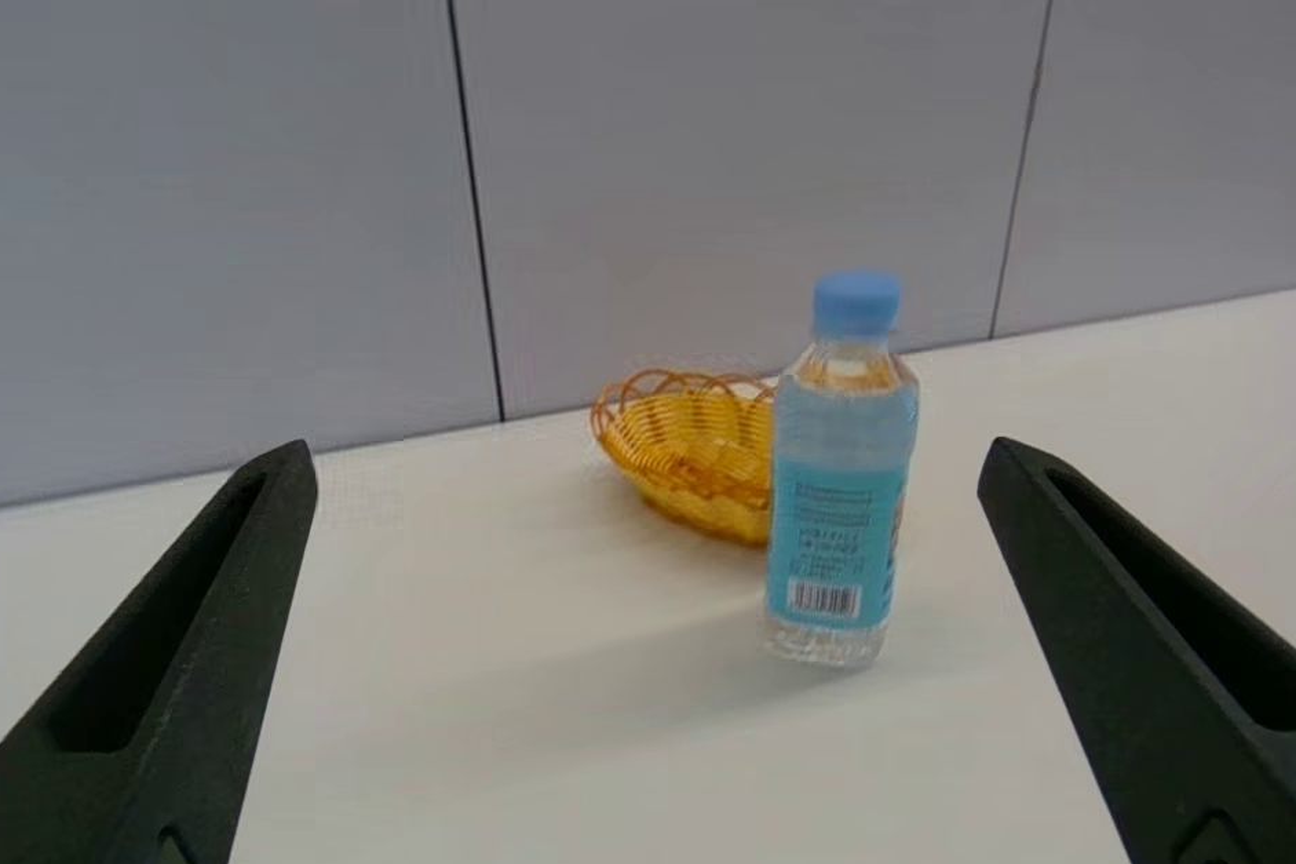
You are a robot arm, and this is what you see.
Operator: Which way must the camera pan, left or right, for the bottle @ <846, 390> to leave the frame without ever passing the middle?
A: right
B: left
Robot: B
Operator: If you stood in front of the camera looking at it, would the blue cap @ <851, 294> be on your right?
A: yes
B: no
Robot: B
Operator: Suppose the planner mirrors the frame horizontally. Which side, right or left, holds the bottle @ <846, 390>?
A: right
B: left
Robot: B
